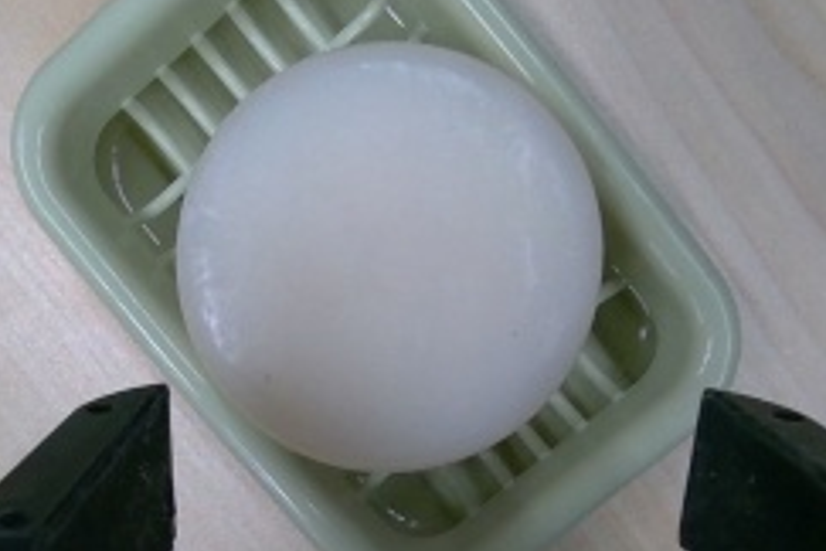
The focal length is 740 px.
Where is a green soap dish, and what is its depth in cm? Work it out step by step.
Pixel: (90, 100)
Edges: (189, 394), (563, 78)
Apparent size = sqrt((563 - 189)^2 + (394 - 78)^2) = 490 px
Actual size: about 8.3 cm
Depth = focal length * actual size / apparent size = 740 * 8.3 / 490 = 12.5 cm
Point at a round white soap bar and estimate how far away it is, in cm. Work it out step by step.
Pixel: (389, 232)
Edges: (389, 45), (389, 471)
Apparent size = 471 - 45 = 426 px
Actual size: about 6.2 cm
Depth = focal length * actual size / apparent size = 740 * 6.2 / 426 = 10.8 cm
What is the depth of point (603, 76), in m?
0.15
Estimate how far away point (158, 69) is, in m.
0.13
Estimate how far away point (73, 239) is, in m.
0.13
